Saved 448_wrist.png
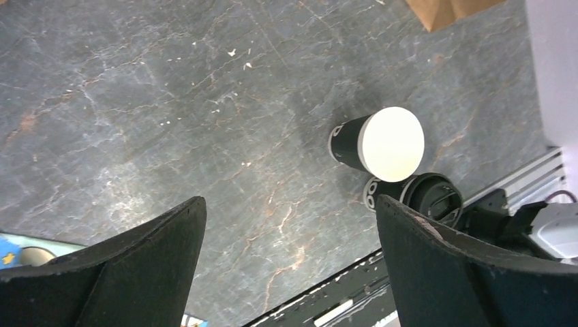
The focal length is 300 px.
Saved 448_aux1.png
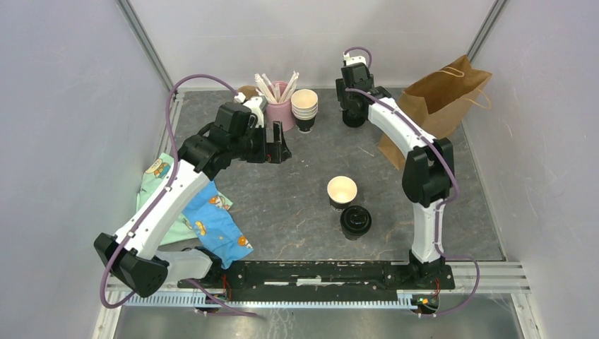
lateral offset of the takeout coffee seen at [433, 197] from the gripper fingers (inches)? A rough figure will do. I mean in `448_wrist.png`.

7in right

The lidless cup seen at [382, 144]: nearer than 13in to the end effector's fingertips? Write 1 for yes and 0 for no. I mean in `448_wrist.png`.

1

